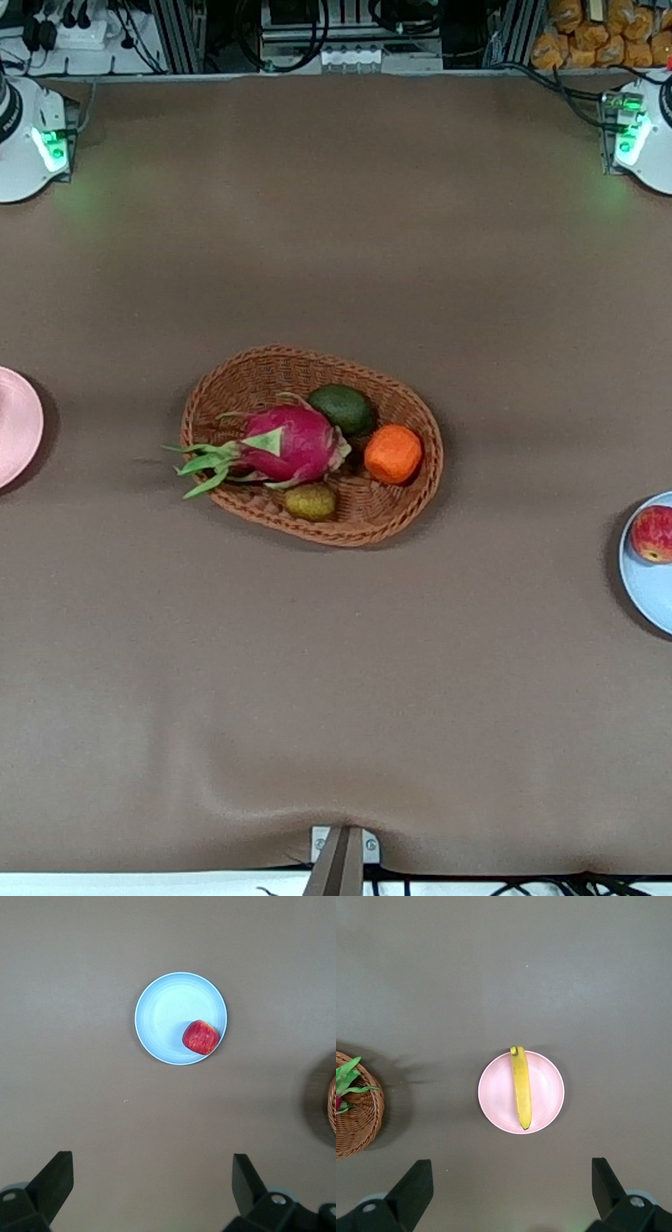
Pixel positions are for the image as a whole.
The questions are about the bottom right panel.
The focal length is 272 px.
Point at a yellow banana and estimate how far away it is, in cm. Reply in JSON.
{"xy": [522, 1086], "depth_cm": 60.1}
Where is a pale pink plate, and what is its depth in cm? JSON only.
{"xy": [546, 1099], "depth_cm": 63.9}
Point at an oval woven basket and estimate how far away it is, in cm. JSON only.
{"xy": [354, 1134], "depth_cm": 62.6}
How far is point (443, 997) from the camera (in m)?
0.612
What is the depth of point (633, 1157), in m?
0.675
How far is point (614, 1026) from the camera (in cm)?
62.8
